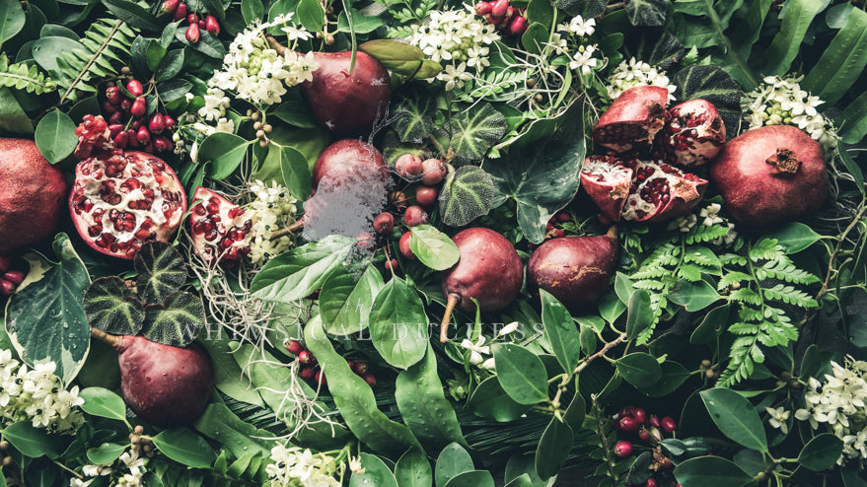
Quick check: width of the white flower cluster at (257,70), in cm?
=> 5.8 centimetres.
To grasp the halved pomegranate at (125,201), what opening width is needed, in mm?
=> 87 millimetres.
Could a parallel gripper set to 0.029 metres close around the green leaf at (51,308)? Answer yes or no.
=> No.
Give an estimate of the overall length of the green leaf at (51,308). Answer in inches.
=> 4.5 inches.
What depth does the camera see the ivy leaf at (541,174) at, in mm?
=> 521 millimetres.
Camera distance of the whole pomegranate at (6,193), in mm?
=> 503 millimetres.
